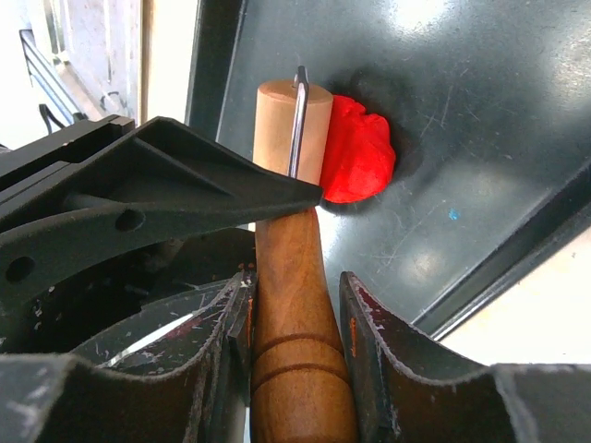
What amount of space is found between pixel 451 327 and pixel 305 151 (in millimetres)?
115

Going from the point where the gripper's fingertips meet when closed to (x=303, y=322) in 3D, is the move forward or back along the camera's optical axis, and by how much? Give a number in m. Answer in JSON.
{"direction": "back", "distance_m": 0.030}

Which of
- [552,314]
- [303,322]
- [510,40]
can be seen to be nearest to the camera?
[303,322]

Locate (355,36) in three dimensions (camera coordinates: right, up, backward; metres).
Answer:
(0.031, 0.096, -0.205)

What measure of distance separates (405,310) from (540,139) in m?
0.13

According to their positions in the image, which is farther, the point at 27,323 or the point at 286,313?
the point at 27,323

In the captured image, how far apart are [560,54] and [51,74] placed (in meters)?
0.70

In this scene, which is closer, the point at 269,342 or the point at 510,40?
the point at 269,342

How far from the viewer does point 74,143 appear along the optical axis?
5.88 inches

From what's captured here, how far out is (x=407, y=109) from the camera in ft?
0.65

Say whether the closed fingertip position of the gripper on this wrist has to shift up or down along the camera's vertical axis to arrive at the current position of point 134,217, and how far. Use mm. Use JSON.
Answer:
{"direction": "up", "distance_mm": 23}

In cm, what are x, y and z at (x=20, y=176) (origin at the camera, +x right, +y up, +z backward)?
(-8.8, 1.4, -13.1)

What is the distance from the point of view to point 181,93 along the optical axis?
35.7 centimetres

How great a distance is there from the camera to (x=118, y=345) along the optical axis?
154 millimetres

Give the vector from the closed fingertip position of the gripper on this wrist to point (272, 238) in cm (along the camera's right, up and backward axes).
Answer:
(-1.1, 1.5, -1.1)

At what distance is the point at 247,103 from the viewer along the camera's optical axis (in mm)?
291

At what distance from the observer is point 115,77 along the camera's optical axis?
44.6 centimetres

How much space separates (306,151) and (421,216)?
0.241 ft

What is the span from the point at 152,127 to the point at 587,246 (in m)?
0.19

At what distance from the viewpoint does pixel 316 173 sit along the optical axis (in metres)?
0.21

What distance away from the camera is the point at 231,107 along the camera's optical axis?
0.31m

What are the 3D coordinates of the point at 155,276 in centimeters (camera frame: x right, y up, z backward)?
(-5.9, -2.3, -17.1)

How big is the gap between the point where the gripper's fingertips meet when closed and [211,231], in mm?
38

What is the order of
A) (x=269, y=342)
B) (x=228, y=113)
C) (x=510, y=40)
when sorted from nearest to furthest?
(x=269, y=342), (x=510, y=40), (x=228, y=113)

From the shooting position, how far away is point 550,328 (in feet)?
0.60

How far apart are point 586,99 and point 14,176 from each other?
0.20 m
